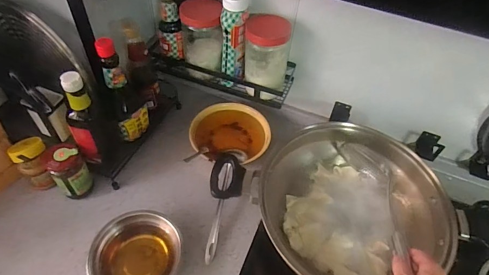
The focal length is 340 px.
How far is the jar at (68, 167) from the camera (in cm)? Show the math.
Endpoints: (55, 145), (83, 197)
Real size ≈ 12.4 cm
Size in the image = √((83 − 55)² + (197 − 145)²) = 59 px
Distance = focal length × real size / size in the image = 340 × 12.4 / 59 = 71.5 cm
